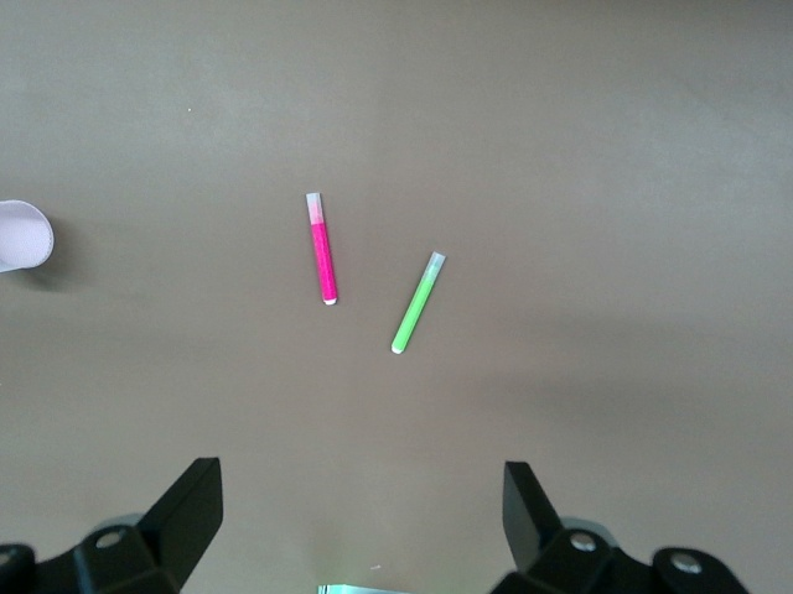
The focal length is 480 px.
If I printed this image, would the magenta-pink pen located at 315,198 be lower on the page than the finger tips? No.
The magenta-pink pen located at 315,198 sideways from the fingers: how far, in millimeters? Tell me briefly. Maybe 83 millimeters to the left.
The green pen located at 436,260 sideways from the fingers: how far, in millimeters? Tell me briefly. Maybe 59 millimeters to the right.
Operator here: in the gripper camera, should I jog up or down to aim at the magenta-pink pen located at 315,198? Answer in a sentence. Nudge it up.
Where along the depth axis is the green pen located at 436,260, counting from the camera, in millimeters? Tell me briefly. Looks like 568 millimeters.
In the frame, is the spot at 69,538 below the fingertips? Yes.
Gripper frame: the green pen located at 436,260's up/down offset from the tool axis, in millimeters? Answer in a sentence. Move 58 millimeters up.
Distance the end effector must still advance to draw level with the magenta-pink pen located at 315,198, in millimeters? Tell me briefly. Approximately 411 millimeters.
